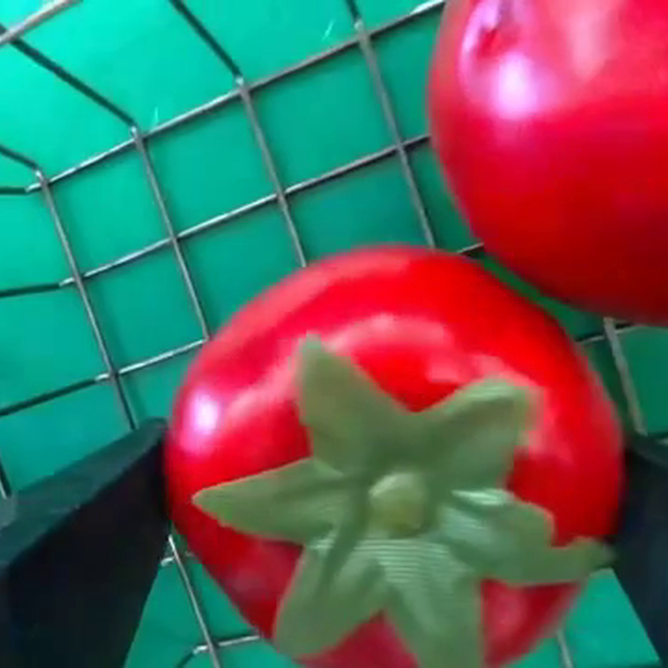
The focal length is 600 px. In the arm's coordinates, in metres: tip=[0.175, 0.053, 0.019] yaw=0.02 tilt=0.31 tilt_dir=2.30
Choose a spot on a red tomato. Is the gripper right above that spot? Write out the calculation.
Red tomato: pixel (398, 446)
Going straight down, the gripper lands at: (382, 444)
Offset right in the picture ≈ 0.006 m
Offset up in the picture ≈ 0.009 m
Picture right, in the arm's axes = (cos(yaw), sin(yaw)) = (cos(0.02), sin(0.02)) = (1.000, 0.020)
Picture up, in the arm's axes = (-sin(yaw), cos(yaw)) = (-0.020, 1.000)
Move = offset right × picture right + offset up × picture up = 0.006 × (1.000, 0.020) + 0.009 × (-0.020, 1.000) = (0.006, 0.009) m
Goal = tip + move = (0.175, 0.053) + (0.006, 0.009) = (0.181, 0.062) m
Distance to move = √(0.006² + 0.009²) = 0.011 m
Lined up (within 0.02 m)? 0.011 < 0.02, so yes
